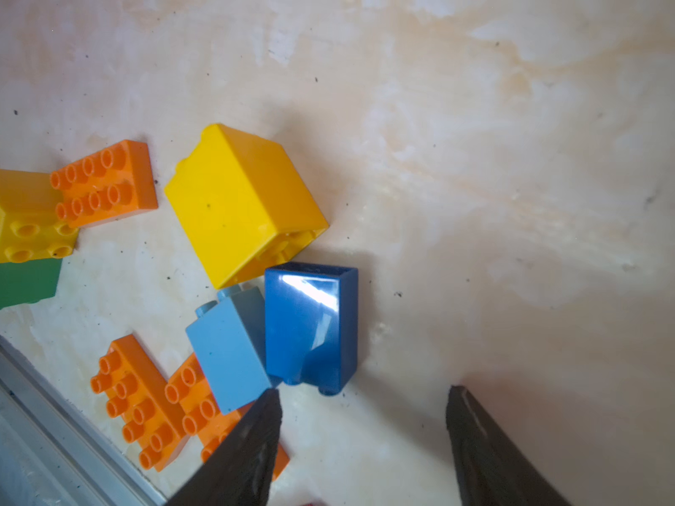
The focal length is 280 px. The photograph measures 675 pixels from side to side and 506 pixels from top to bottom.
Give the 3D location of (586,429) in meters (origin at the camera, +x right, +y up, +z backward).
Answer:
(0.076, -0.050, -0.082)

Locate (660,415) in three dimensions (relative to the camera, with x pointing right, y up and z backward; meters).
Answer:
(0.091, -0.043, -0.073)

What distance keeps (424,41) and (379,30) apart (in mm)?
17

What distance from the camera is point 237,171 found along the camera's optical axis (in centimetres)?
8.7

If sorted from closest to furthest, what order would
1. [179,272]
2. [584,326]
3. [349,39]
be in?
[584,326] < [349,39] < [179,272]

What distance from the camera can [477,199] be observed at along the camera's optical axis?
0.286 feet

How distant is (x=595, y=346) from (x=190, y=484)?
0.110m

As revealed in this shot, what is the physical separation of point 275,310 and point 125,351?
0.115 metres

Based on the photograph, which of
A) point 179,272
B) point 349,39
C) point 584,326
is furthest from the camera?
point 179,272

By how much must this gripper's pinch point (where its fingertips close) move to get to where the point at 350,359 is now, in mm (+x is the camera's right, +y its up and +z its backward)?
(-4, 11, -9)

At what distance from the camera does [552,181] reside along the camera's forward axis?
78 mm

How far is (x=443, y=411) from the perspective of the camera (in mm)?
100

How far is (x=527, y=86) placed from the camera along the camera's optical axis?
0.078m

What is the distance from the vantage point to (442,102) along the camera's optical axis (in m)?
0.088

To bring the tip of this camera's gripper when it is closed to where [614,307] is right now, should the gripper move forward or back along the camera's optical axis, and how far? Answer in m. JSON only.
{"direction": "back", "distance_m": 0.021}

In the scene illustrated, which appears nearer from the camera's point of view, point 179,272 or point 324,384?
point 324,384

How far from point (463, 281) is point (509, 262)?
0.049ft

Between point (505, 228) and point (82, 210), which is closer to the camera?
point (505, 228)

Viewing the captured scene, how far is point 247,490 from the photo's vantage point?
84 mm

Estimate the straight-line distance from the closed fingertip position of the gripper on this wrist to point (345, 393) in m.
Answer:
0.022

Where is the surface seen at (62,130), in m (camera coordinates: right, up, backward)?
(-0.164, 0.068, -0.183)

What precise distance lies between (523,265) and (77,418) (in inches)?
11.45

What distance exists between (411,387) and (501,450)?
0.039 metres

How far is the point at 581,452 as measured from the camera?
8.3cm

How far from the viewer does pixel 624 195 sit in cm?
7.1

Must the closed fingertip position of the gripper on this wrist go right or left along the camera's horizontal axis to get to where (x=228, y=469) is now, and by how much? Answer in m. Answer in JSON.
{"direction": "left", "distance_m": 0.034}

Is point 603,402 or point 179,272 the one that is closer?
point 603,402
